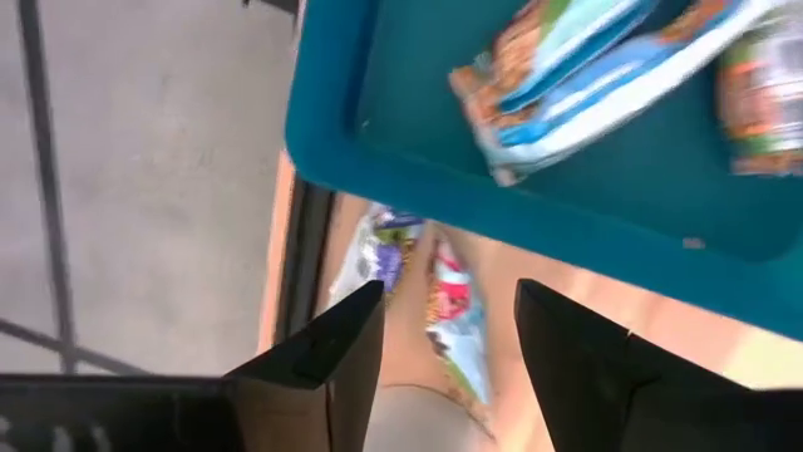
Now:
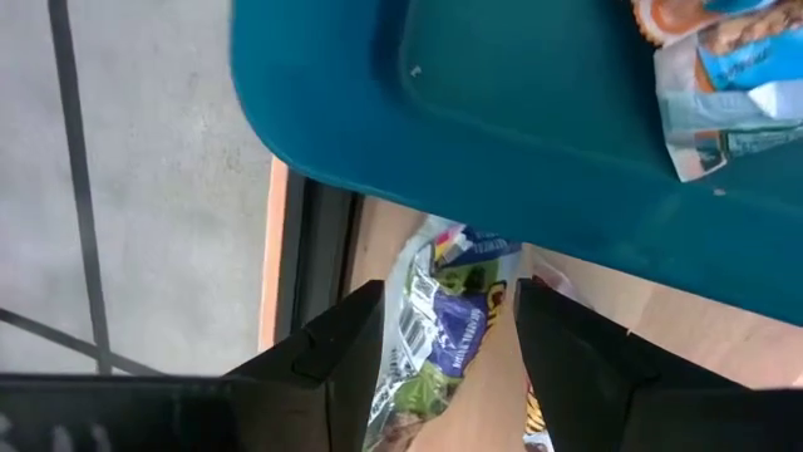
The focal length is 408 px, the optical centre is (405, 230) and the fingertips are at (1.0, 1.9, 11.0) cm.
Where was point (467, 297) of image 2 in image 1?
[392, 244]
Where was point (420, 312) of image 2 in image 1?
[368, 258]
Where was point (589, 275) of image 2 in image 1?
[462, 238]
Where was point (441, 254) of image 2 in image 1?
[378, 223]
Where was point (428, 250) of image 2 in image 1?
[372, 222]
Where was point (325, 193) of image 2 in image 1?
[315, 199]
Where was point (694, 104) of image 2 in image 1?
[497, 150]
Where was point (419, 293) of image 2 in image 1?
[367, 246]
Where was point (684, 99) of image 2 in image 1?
[492, 148]
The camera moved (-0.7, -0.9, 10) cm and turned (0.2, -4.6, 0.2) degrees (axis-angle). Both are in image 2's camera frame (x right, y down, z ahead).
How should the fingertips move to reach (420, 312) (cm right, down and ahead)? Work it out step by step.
Same point in image 1: (368, 258)
Lens distortion: small
With the camera's turn undone = (368, 258) rotated by (-0.2, 4.6, -0.2) degrees = (401, 259)
Shift in y = 259 - 312 = -53 px
Pixels from centre = 259 - 230 = 29 px
Depth = (focal length · move down - pixels from centre · move ahead) / shift = (408 · (-0.9) - 29 · 10) / (-53) = (-367.2 - 290) / (-53) = -657.2 / (-53) = 12.4 cm
Right of the camera = (x - centre x) · depth / focal length = (420 - 405) · 12.4 / 408 = 0.5 cm
Down from the camera = (y - centre y) · depth / focal length = (312 - 230) · 12.4 / 408 = 2.5 cm
From the fingertips = (right, down, depth) - fingertips = (0.5, 2.5, 12.4) - (1.0, 1.9, 11.0) = (-0.5, 0.6, 1.4) cm
Between the fingers? maybe
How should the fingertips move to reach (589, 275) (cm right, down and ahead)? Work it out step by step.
Same point in image 1: (462, 238)
Lens distortion: small
With the camera's turn undone = (462, 238) rotated by (-0.2, 4.6, -0.2) degrees = (496, 239)
Shift in x = 496 - 589 = -93 px
Pixels from centre = 496 - 405 = 91 px
Depth = (focal length · move right - pixels from centre · move ahead) / shift = (408 · (-0.7) - 91 · 10) / (-93) = (-285.6 - 910) / (-93) = -1195.6 / (-93) = 12.9 cm
Right of the camera = (x - centre x) · depth / focal length = (589 - 405) · 12.9 / 408 = 5.8 cm
Down from the camera = (y - centre y) · depth / focal length = (275 - 230) · 12.9 / 408 = 1.4 cm
From the fingertips = (right, down, depth) - fingertips = (5.8, 1.4, 12.9) - (1.0, 1.9, 11.0) = (4.8, -0.5, 1.9) cm
Between the fingers? no
